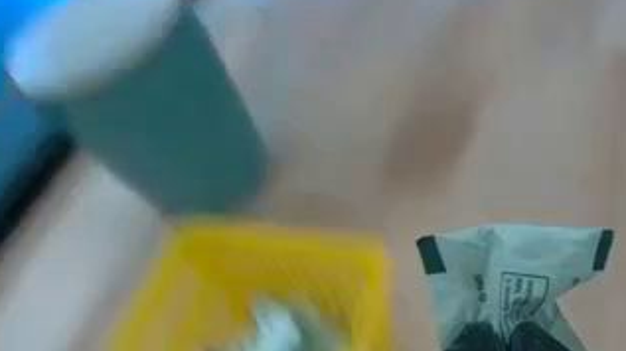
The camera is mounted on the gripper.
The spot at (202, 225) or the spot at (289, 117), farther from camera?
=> The spot at (289, 117)
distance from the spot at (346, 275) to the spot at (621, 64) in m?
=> 0.207 m
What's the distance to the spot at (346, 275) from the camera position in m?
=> 0.278 m
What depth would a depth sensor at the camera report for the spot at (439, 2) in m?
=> 0.451 m
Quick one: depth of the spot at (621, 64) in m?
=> 0.350 m
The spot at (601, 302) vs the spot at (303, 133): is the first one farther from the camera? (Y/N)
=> N
